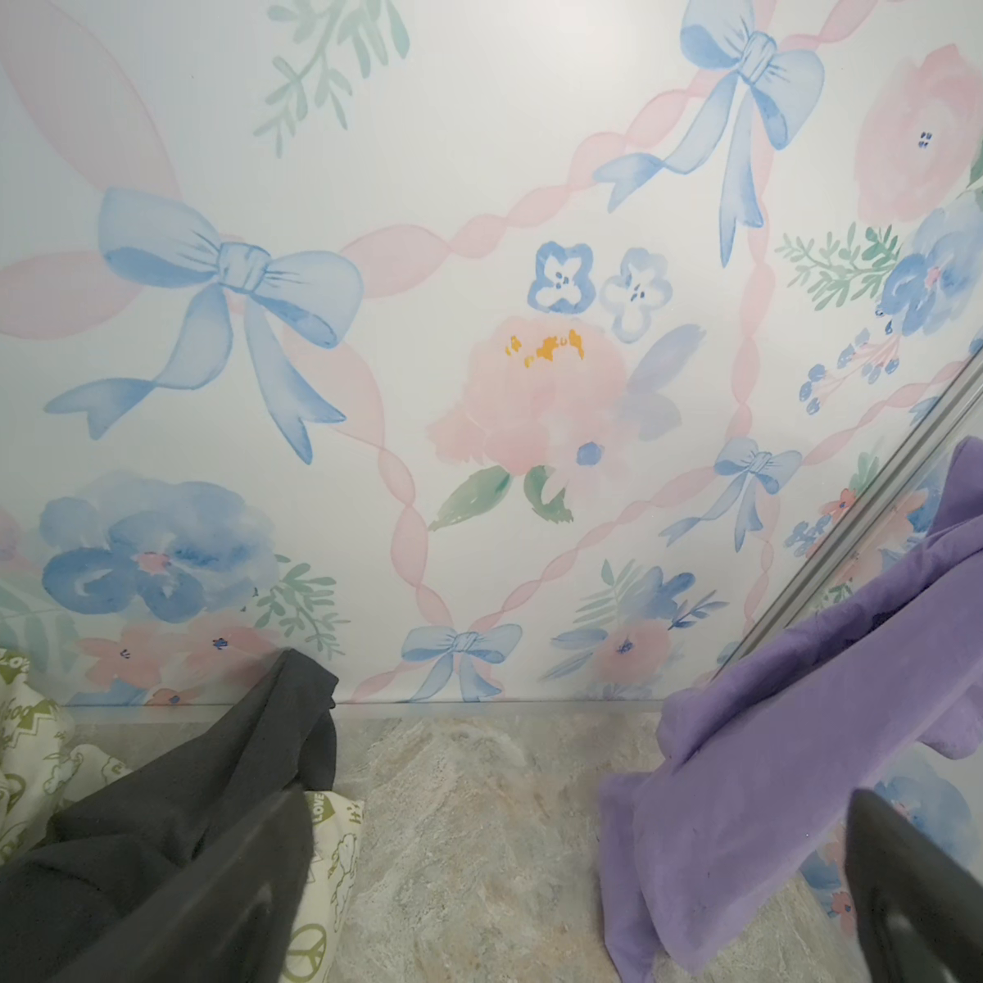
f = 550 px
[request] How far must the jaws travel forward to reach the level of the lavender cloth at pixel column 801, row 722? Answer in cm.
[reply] 18.9 cm
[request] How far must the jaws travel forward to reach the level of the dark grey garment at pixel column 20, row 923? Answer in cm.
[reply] 9.9 cm
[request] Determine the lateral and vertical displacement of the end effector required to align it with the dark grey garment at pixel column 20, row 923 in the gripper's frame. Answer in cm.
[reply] 27.6 cm left and 21.1 cm down
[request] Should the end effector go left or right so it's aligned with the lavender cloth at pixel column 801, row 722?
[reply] right
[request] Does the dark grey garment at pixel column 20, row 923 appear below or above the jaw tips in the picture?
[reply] below
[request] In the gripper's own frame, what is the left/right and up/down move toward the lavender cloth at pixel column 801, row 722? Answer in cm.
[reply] 14.7 cm right and 18.2 cm down
